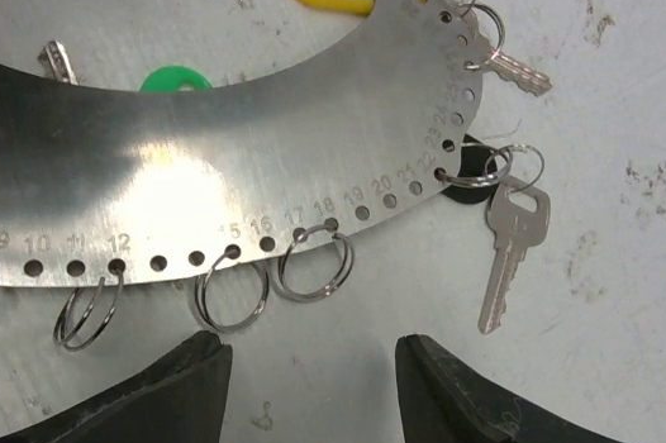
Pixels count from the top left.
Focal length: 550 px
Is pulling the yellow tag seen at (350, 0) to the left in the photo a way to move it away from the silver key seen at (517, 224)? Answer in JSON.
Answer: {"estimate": "yes"}
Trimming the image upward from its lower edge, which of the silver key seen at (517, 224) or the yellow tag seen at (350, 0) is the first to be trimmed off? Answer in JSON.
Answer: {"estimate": "the silver key"}
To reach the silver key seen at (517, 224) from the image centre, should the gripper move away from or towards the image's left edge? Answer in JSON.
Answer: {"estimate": "away from"}
